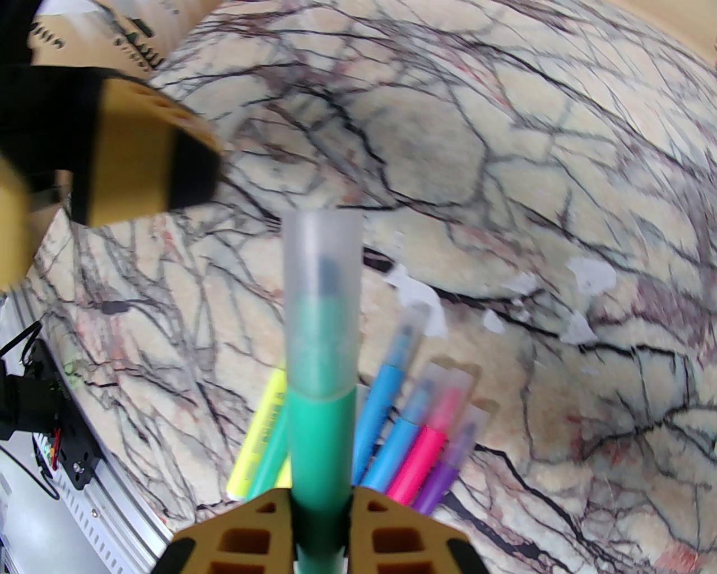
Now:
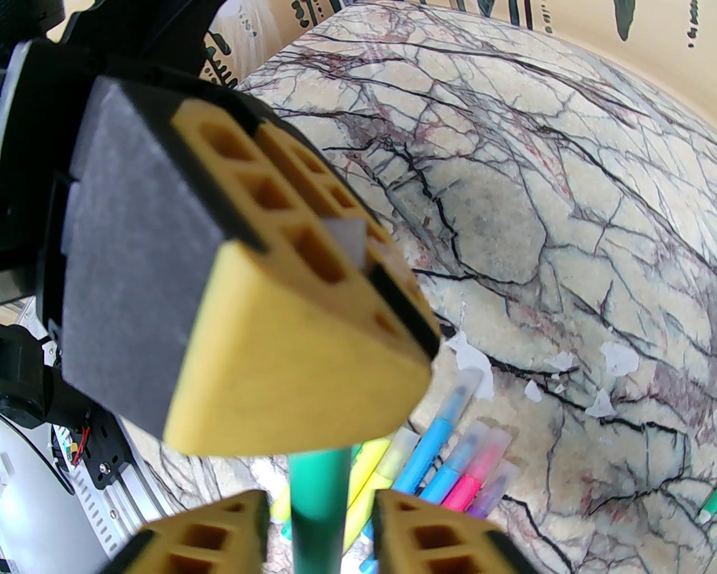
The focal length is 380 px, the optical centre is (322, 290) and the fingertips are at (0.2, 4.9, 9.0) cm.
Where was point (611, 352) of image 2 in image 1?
[581, 268]
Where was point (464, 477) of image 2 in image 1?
[425, 429]
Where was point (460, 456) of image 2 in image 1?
[416, 406]
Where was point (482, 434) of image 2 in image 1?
[438, 377]
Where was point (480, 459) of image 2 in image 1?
[440, 407]
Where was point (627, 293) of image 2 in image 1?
[590, 201]
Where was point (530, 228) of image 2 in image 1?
[466, 144]
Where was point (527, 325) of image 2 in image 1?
[475, 248]
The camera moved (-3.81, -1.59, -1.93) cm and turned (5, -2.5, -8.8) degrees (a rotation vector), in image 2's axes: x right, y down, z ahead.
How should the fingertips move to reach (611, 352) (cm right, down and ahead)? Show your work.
Match in image 1: (581, 268)
Lens distortion: small
Without the rotation = (581, 268) rotated by (-5, 2.5, 8.8) degrees = (605, 343)
Shift in y = 343 - 352 = -9 px, too small to triangulate
Estimated depth ≈ 20.0 cm
Right of the camera ≈ 20.3 cm
Down from the camera ≈ 4.4 cm
From the fingertips = (right, down, depth) - fingertips = (20.3, 4.4, 20.0) - (0.2, 4.9, 9.0) = (20.1, -0.5, 11.0) cm
Between the fingers? no
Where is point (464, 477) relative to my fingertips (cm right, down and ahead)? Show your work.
Match in image 1: (425, 429)
Lens distortion: too large to triangulate
Estimated depth ≈ 20.1 cm
Right of the camera ≈ 8.9 cm
Down from the camera ≈ 11.7 cm
From the fingertips = (right, down, depth) - fingertips = (8.9, 11.7, 20.1) - (0.2, 4.9, 9.0) = (8.7, 6.8, 11.1) cm
Between the fingers? no
